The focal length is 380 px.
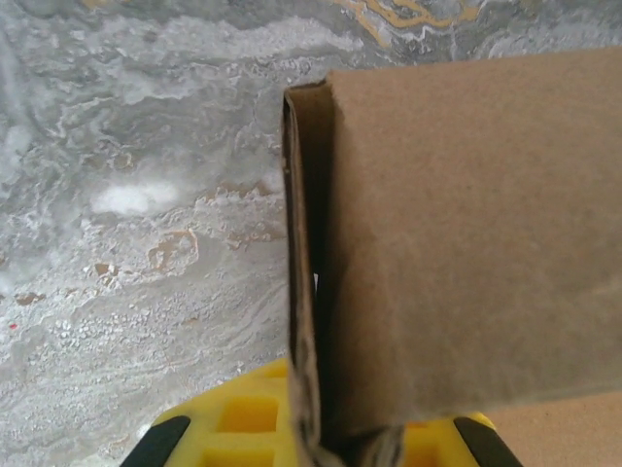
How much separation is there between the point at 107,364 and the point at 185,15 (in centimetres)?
14.6

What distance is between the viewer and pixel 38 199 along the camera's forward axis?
0.144 meters

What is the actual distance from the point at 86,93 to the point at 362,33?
3.95 inches

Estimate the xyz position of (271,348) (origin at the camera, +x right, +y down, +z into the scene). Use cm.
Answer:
(-2.0, 5.2, 17.2)

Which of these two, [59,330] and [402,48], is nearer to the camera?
[402,48]

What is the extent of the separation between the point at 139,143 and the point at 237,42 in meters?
0.051

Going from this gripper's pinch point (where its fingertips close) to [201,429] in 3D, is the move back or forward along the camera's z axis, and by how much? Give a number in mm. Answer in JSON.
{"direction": "back", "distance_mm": 33}

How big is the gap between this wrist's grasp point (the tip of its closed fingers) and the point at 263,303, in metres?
0.075

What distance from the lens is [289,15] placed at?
0.131 metres

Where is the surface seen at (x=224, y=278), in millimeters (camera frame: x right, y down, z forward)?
(-38, 19, 160)

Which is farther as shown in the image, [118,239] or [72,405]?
[72,405]

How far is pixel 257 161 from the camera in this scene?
5.74 inches

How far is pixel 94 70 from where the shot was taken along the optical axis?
0.432ft

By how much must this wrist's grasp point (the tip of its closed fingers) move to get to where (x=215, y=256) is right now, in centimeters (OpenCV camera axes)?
(-4.2, -2.6, 6.3)

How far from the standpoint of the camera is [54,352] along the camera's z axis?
0.538ft

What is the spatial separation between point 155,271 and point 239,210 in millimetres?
44

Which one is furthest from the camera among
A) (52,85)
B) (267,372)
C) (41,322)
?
(41,322)

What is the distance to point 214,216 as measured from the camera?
15.1cm

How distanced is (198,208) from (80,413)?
0.376 ft

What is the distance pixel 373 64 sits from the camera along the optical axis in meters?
0.138

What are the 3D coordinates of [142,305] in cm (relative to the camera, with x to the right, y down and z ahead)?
(-7.3, 3.0, 16.0)

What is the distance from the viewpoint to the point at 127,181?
144 millimetres

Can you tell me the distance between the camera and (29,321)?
15.9 centimetres

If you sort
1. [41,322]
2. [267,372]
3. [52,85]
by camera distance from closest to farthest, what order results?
[267,372] < [52,85] < [41,322]

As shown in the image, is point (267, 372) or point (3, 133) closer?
point (267, 372)

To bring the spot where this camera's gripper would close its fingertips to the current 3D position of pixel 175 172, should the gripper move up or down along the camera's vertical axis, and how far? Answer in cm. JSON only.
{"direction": "up", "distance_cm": 5.8}

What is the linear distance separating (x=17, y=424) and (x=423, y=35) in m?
0.240
